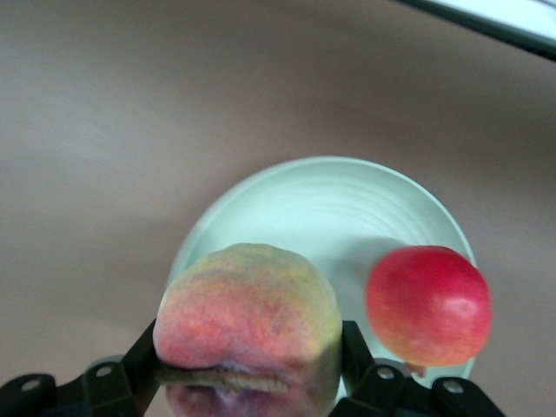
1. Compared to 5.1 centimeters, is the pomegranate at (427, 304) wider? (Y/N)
Y
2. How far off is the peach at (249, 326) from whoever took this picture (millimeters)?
119 millimeters
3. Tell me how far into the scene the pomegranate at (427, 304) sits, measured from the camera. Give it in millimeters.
204 millimeters
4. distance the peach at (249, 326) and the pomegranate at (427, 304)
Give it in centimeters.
13.3 centimeters
